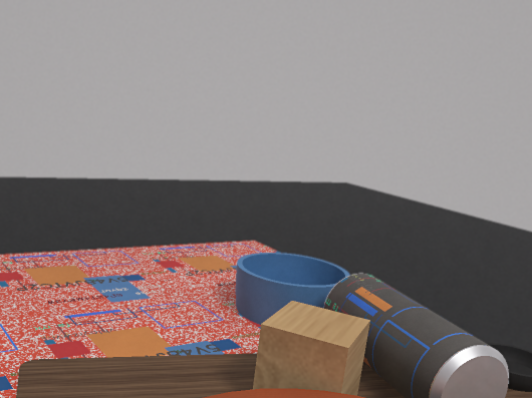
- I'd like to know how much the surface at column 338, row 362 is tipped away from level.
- 90°
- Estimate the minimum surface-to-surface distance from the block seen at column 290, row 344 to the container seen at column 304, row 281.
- 75 mm
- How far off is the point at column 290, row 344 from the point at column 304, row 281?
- 216 mm
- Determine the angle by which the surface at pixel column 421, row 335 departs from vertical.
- 52°
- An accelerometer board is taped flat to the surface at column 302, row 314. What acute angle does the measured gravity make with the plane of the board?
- 90°
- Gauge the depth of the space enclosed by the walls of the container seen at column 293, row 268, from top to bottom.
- 33 mm
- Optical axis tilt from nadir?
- 80°
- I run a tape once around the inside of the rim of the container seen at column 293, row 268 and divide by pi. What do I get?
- 85 mm
